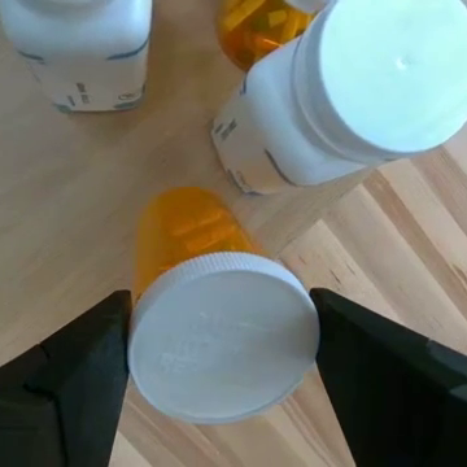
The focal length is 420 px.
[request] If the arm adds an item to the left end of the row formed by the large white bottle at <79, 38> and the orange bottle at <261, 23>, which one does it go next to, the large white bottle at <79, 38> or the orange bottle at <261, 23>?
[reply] The large white bottle.
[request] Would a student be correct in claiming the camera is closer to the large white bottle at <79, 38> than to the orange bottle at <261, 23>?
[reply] Yes.
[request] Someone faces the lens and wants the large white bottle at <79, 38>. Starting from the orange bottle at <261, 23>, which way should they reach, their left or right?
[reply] Right.
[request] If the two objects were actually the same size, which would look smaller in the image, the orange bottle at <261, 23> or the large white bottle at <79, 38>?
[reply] The orange bottle.
